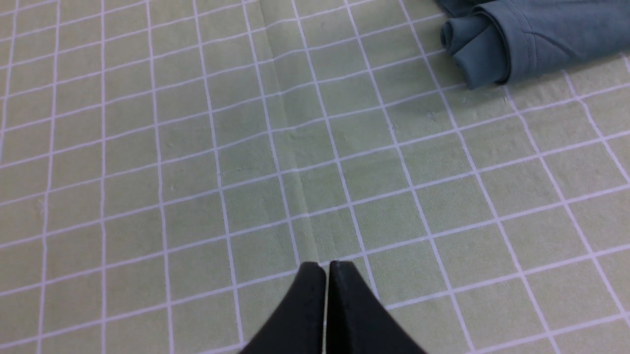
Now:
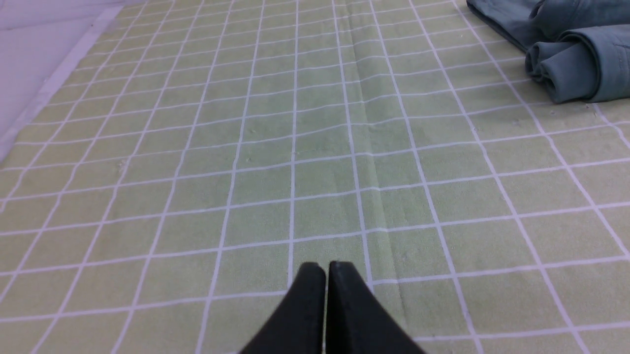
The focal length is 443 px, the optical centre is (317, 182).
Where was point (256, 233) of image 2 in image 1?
[199, 281]
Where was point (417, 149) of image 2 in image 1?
[340, 160]
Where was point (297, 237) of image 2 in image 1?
[239, 281]
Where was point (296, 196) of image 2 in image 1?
[231, 232]
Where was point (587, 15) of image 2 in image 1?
out of view
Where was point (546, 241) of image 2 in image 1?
[455, 263]
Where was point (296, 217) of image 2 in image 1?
[234, 258]
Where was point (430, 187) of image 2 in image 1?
[355, 207]
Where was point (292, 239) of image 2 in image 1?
[235, 284]
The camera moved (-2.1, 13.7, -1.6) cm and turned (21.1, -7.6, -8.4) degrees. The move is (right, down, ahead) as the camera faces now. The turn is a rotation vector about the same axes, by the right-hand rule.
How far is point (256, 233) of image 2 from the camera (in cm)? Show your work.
Match in image 1: (199, 281)
Lens distortion: small
With the camera's turn undone = (199, 281) rotated by (-21.1, 7.6, 8.4) degrees = (219, 452)
Disparity in y = 452 - 233 = 219 px
Pixels from centre = 452 - 182 = 270 px
Depth = (focal length × move down - pixels from centre × move ahead) / disparity = (443 × 13.7 - 270 × (-1.6)) / 219 = (6069.1 - (-432)) / 219 = 6501.1 / 219 = 29.7 cm
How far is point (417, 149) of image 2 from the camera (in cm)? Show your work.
Match in image 1: (340, 160)
Lens distortion: small
With the camera's turn undone = (340, 160) rotated by (-21.1, 7.6, 8.4) degrees = (394, 337)
Disparity in y = 337 - 149 = 188 px
Pixels from centre = 337 - 182 = 155 px
Depth = (focal length × move down - pixels from centre × move ahead) / disparity = (443 × 13.7 - 155 × (-1.6)) / 188 = (6069.1 - (-248)) / 188 = 6317.1 / 188 = 33.6 cm
